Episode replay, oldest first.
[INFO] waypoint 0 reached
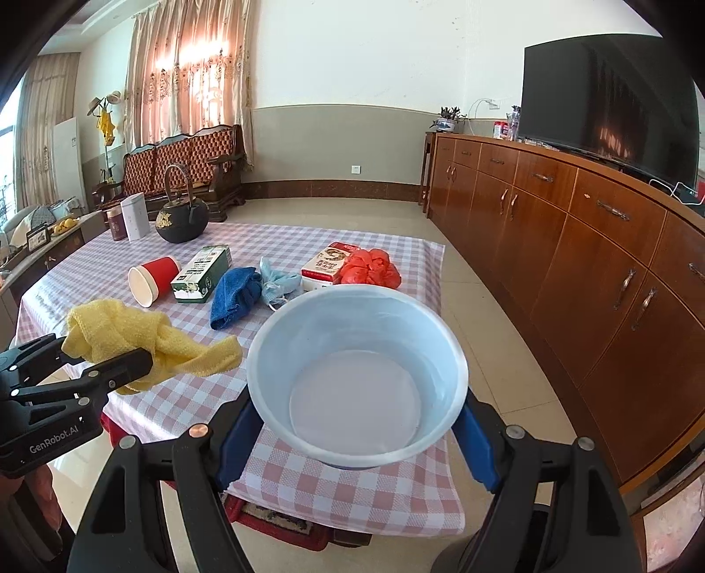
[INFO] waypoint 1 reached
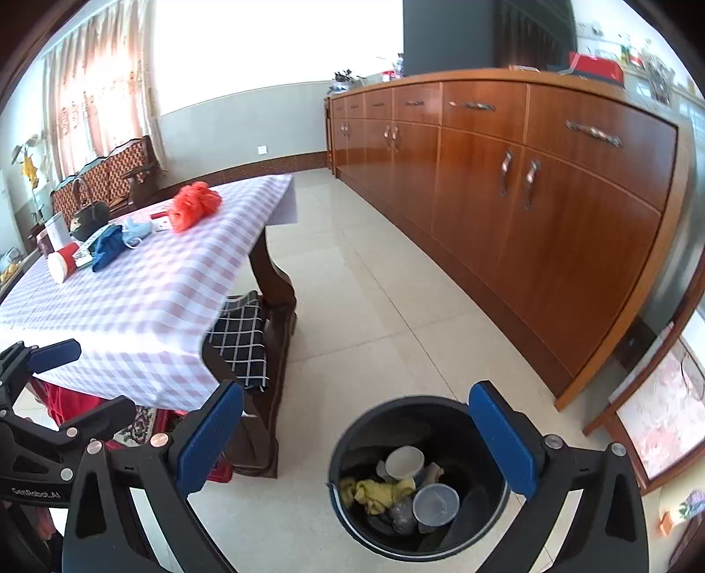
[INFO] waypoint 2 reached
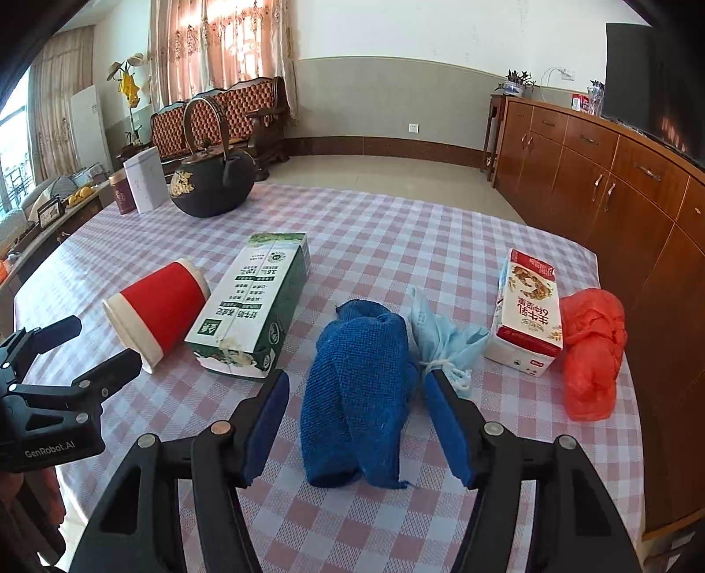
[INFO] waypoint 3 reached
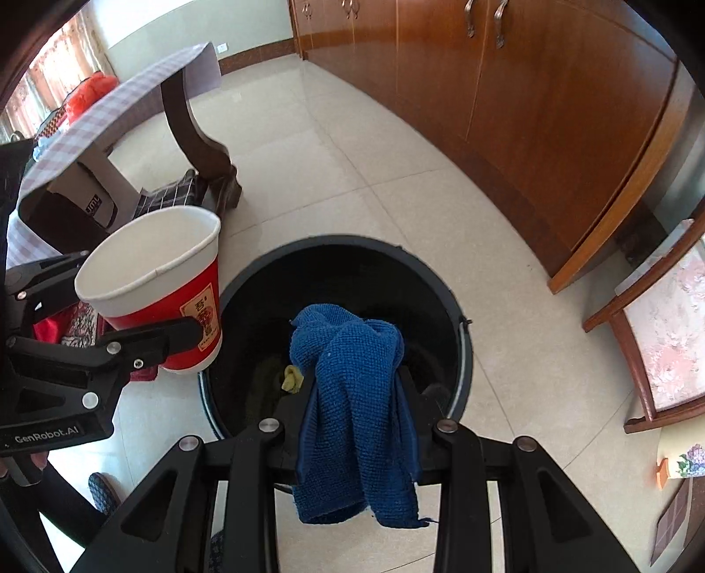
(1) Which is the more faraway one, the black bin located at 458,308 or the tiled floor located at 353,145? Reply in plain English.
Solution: It's the tiled floor.
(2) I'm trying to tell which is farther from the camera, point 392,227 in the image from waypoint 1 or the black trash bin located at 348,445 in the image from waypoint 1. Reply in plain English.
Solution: Point 392,227 in the image from waypoint 1 is further away.
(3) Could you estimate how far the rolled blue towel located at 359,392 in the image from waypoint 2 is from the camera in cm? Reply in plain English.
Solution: It's roughly 11.9 cm from the lens.
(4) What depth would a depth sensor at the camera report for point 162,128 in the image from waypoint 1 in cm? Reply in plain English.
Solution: 174.2 cm from the camera.
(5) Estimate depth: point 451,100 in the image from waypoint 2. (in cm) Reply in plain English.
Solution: Around 173.4 cm.
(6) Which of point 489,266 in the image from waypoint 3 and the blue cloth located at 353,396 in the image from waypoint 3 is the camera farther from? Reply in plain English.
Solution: I think point 489,266 in the image from waypoint 3.
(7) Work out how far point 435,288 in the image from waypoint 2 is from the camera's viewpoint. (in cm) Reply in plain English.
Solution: About 23.4 cm.
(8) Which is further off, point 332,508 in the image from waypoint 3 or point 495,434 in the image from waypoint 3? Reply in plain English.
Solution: Probably point 495,434 in the image from waypoint 3.
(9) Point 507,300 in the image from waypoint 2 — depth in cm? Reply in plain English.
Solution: 17.0 cm from the camera.
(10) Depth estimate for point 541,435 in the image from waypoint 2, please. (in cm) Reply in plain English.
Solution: I'd say 13.1 cm.
